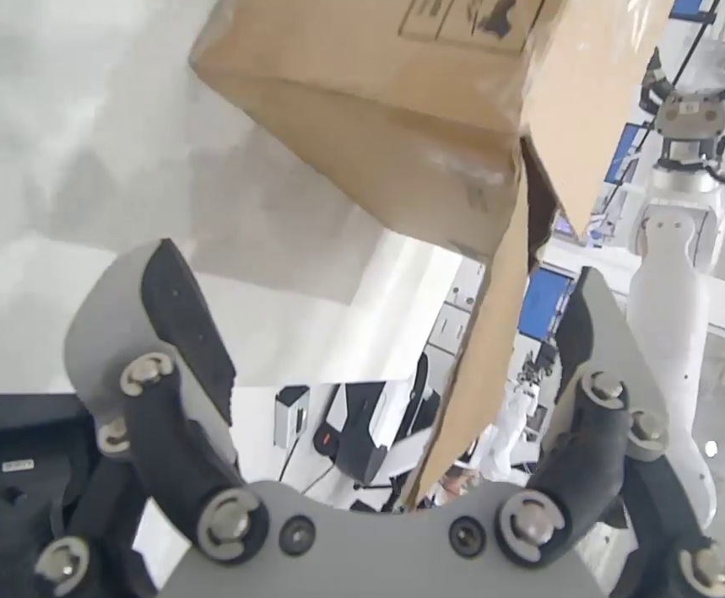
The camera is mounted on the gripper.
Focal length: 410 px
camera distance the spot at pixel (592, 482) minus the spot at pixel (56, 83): -77 mm.
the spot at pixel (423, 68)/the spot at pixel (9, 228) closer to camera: The spot at pixel (423, 68).
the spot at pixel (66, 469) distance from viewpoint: 643 mm.
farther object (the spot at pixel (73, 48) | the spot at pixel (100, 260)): The spot at pixel (100, 260).
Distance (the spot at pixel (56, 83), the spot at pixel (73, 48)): 15 mm.
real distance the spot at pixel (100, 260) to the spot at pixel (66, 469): 626 mm.
